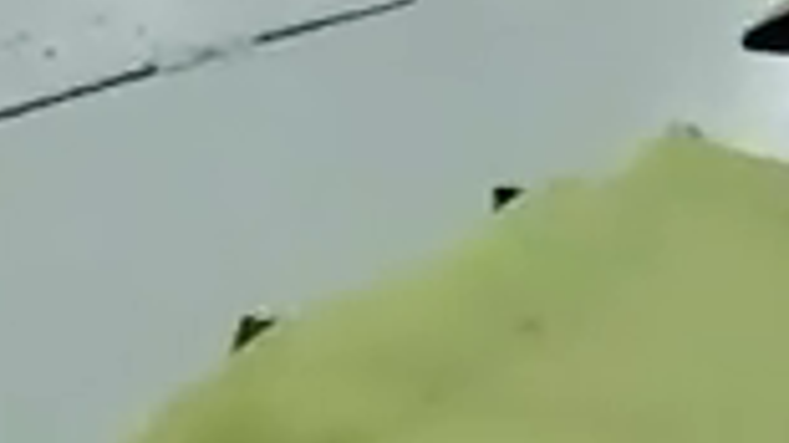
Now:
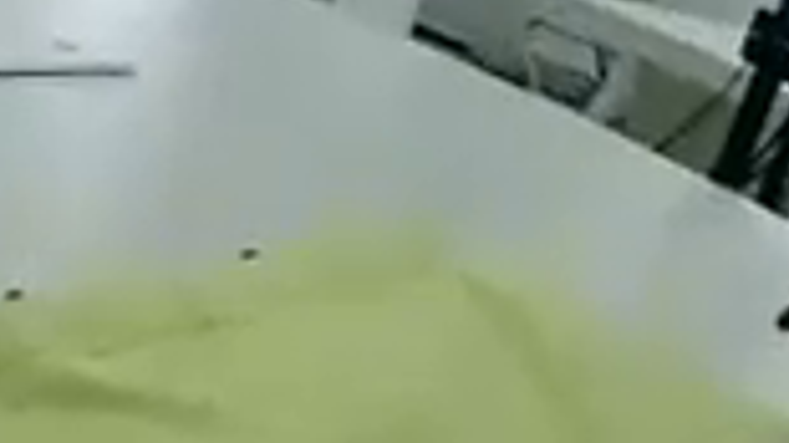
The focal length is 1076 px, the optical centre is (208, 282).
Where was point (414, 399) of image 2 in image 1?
out of view
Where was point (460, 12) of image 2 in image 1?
out of view
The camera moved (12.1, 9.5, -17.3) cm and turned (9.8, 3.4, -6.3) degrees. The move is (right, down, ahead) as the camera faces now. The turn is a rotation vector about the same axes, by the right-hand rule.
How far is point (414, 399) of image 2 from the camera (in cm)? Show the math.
Match in image 1: out of view, so can't triangulate
Estimated depth ≈ 36.1 cm
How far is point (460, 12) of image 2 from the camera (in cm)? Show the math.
Match in image 1: out of view, so can't triangulate
Estimated depth ≈ 514.9 cm
